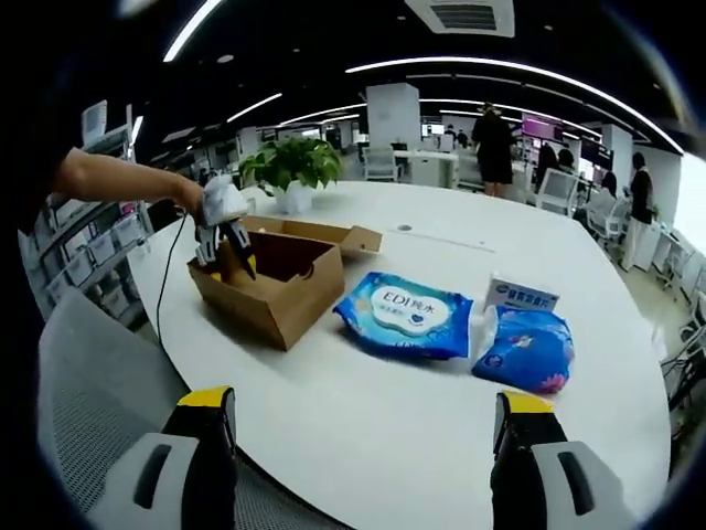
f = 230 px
From the viewpoint of this photo, the brown cardboard box near <298, 284> is 296 mm away.
Lengthwise, the blue wipes pack near <398, 317> comes in at around 175 mm.
The vector from the brown cardboard box near <298, 284> to the blue wipes pack near <398, 317> has a length of 137 mm.
The blue wipes pack near <398, 317> appears at a camera distance of 300 mm.
